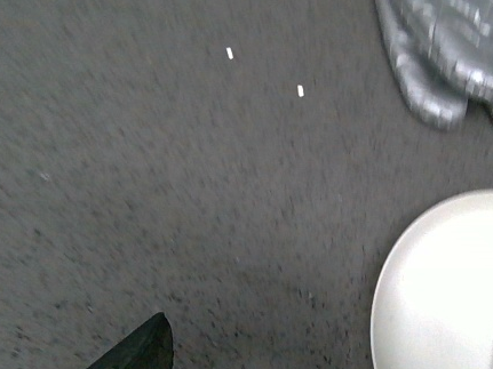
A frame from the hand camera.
Prompt: Operator check: the white plate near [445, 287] left or right of TCP?
Response: Right

Prompt: From the tips of the fingers, how far forward along the approach axis is the white plate?
Response: 154mm

